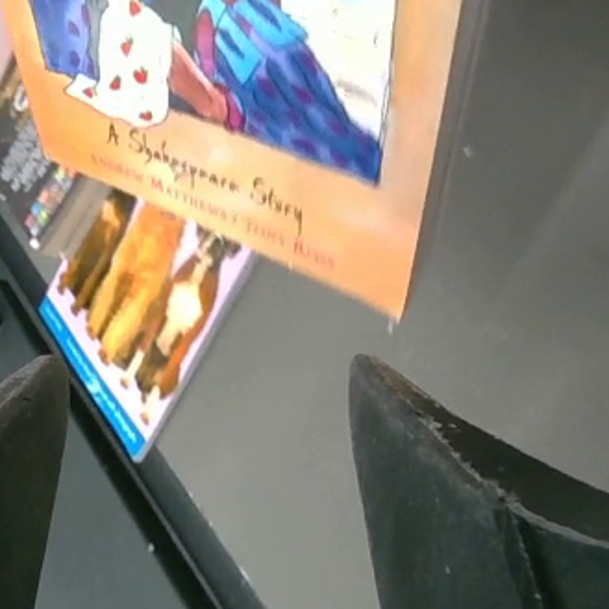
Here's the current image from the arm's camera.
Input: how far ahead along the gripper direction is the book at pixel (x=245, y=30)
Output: Approx. 6.4 cm
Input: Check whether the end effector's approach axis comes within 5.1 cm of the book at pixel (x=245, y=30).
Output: Yes
